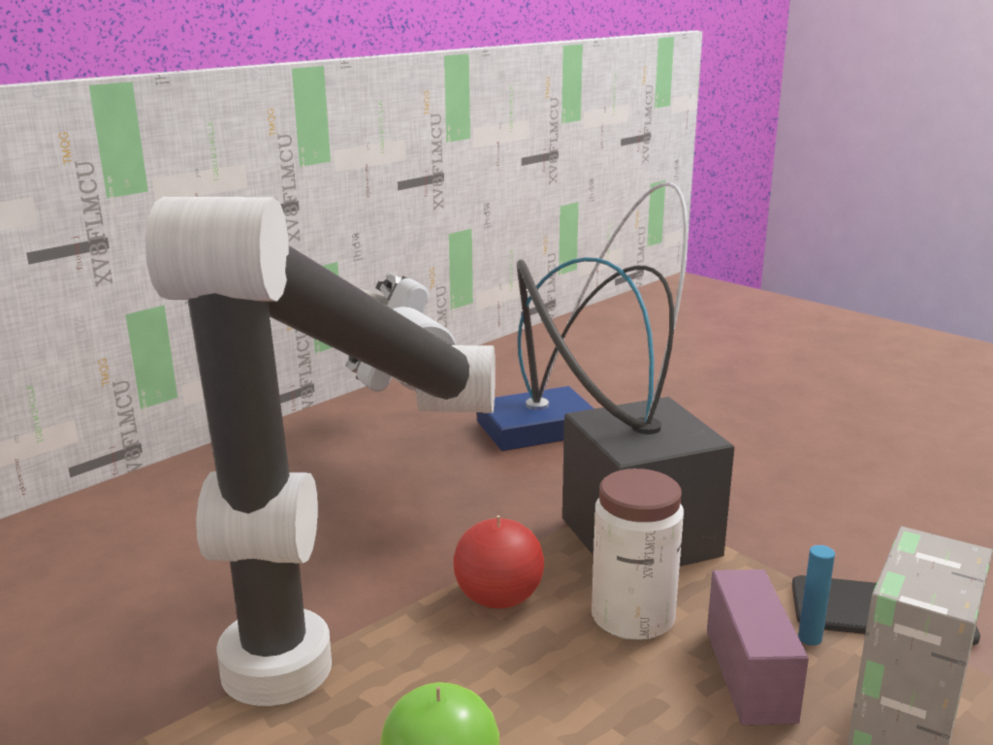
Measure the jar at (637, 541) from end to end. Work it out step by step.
Physical size ~ 14.0 cm
Edges: (631, 639), (642, 469)
Size in the image = sqrt((642 - 631)**2 + (639 - 469)**2) = 170 px
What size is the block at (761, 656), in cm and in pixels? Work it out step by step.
Physical size ~ 12.2 cm
Edges: (731, 571), (786, 723)
Size in the image = sqrt((786 - 731)**2 + (723 - 571)**2) = 162 px
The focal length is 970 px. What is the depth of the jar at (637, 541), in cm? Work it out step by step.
Distance = focal length * physical size / size in the image = 970 * 14.0 / 170 = 79.9 cm
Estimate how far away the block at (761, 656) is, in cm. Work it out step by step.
Distance = focal length * physical size / size in the image = 970 * 12.2 / 162 = 73.0 cm
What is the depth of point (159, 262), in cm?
59.5
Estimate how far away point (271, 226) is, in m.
0.612
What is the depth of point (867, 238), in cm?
390.9
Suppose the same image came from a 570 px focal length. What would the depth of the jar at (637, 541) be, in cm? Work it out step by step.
Distance = focal length * physical size / size in the image = 570 * 14.0 / 170 = 46.9 cm
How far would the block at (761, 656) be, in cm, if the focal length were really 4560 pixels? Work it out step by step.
Distance = focal length * physical size / size in the image = 4560 * 12.2 / 162 = 343.4 cm
